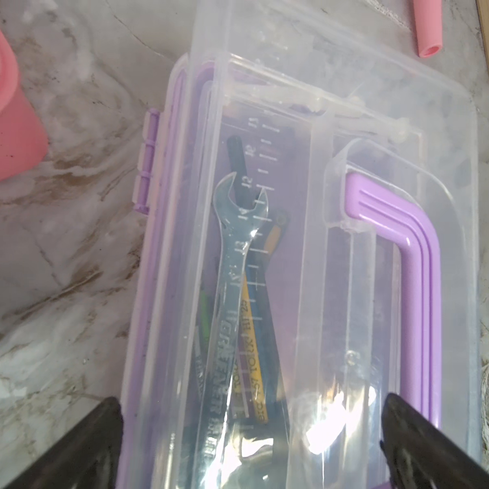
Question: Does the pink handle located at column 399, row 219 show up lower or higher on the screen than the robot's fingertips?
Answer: higher

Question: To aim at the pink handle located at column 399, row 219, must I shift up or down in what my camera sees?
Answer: up

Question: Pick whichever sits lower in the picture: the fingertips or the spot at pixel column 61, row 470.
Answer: the spot at pixel column 61, row 470

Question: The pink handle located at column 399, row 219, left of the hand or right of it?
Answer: right

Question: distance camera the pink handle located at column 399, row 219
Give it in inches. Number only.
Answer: 4.4

